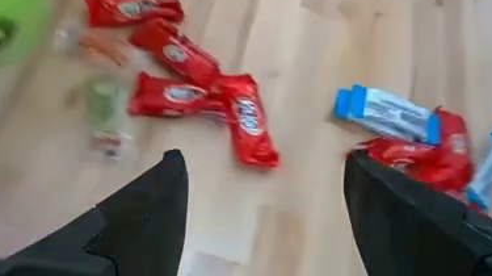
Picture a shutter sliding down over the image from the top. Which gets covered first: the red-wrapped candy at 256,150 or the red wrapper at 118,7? the red wrapper
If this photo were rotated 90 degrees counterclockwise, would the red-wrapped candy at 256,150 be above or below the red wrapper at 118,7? above
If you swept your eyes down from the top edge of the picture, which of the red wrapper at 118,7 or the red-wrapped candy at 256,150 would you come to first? the red wrapper
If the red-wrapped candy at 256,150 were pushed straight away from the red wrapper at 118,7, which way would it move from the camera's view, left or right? right
